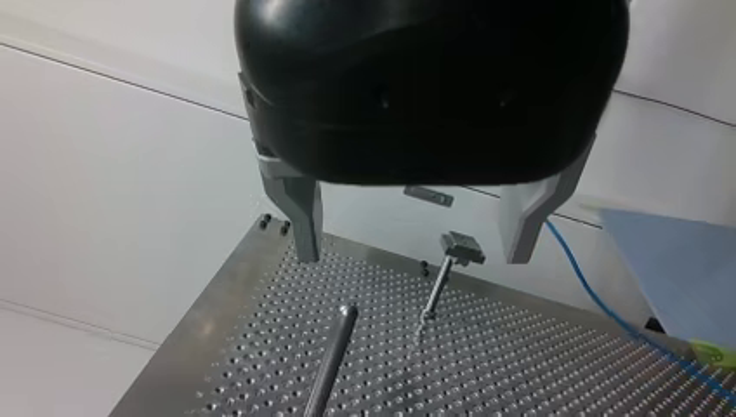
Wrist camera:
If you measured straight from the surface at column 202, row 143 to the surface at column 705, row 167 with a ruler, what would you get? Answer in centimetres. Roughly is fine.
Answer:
About 130 cm
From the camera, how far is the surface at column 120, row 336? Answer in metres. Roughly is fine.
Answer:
About 1.42 m
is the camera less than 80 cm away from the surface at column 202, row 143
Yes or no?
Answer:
No
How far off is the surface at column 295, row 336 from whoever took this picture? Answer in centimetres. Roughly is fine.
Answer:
About 52 cm
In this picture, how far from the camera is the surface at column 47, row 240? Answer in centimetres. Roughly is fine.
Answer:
About 133 cm
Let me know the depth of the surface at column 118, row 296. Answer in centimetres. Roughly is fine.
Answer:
About 138 cm
